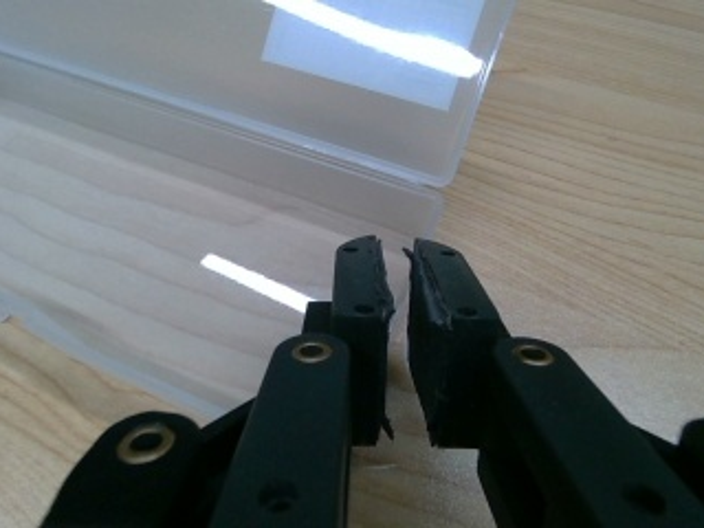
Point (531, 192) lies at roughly 148 millimeters from the camera.
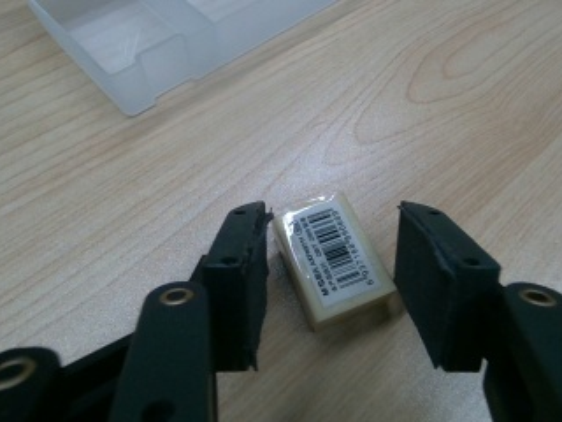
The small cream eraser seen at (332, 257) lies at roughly 104 millimeters from the camera.
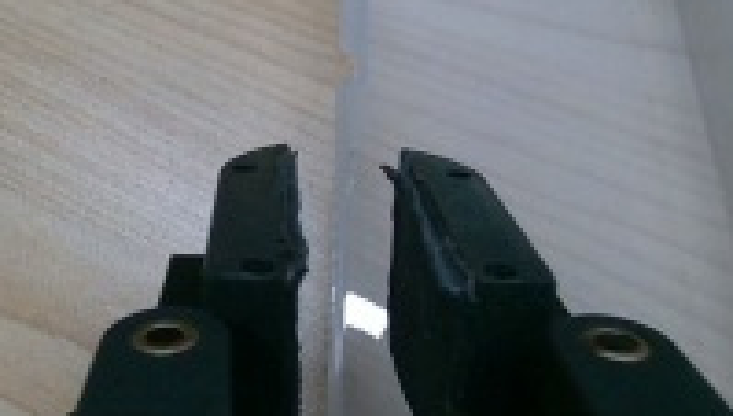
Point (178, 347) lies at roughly 71 millimeters from the camera.
